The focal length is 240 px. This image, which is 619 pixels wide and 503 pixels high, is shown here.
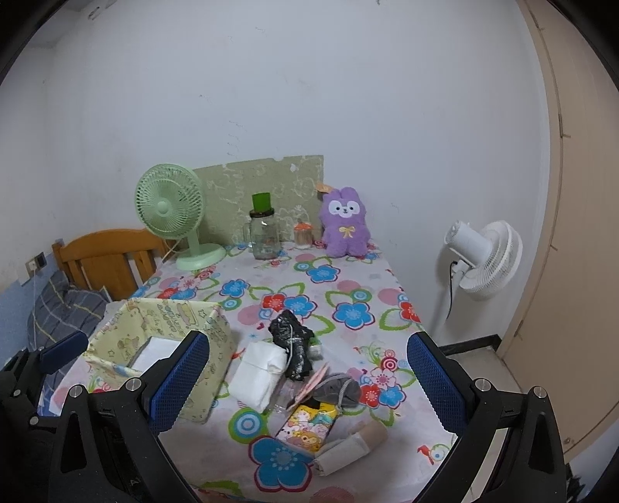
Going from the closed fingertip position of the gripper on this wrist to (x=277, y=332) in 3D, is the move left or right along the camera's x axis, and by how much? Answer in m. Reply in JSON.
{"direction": "left", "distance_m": 0.043}

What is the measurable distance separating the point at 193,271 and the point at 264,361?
1.594 feet

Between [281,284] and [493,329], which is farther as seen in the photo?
[493,329]

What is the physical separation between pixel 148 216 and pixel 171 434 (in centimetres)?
54.5

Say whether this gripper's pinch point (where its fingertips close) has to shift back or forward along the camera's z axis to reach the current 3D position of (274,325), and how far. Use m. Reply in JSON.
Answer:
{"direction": "forward", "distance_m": 0.195}

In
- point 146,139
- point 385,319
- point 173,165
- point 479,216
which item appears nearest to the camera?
point 385,319

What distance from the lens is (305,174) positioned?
718mm

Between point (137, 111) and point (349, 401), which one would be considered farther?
point (137, 111)

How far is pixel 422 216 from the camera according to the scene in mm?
767

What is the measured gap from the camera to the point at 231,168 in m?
0.71

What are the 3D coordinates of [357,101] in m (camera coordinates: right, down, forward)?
(0.156, -0.508, 0.603)

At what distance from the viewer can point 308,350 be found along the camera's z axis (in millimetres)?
305

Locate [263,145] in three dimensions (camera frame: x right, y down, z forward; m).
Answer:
(-0.138, -0.375, 0.675)

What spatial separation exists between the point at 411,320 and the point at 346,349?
0.15 m

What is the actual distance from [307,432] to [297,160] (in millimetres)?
705

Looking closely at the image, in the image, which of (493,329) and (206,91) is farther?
(493,329)

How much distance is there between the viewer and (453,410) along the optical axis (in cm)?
6.3

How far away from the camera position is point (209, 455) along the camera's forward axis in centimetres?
20.3

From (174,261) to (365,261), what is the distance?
62.5 centimetres

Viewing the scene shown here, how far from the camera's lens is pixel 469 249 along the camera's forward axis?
0.63m

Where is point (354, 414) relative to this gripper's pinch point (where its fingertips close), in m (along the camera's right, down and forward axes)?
(0.060, 0.155, 0.130)

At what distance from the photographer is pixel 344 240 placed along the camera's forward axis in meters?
0.65

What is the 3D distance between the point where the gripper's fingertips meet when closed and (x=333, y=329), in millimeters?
297

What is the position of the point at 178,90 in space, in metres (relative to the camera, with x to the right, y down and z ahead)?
(-0.439, -0.597, 0.561)

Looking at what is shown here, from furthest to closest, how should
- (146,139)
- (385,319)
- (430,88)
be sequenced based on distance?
(146,139)
(430,88)
(385,319)

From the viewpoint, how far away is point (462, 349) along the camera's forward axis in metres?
1.10

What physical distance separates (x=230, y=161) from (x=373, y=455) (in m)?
0.81
